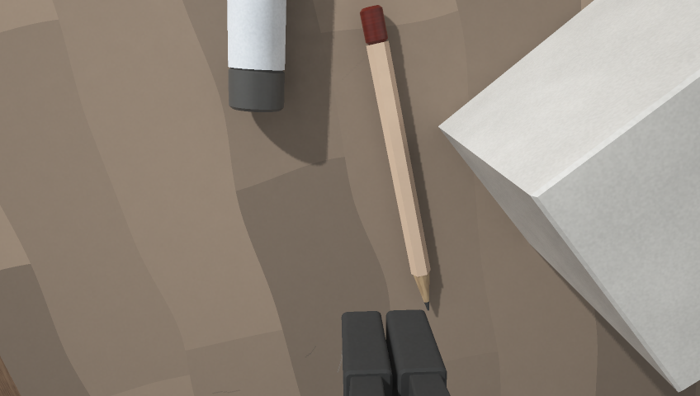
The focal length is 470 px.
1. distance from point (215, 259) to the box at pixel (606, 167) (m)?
I get 0.146 m.
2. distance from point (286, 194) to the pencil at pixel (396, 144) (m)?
I get 0.047 m.
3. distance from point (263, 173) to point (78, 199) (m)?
I get 0.071 m.
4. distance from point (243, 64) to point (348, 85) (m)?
I get 0.039 m.
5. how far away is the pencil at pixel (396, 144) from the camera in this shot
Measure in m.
About 0.169 m.
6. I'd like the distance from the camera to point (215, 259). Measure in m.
That's 0.188 m.
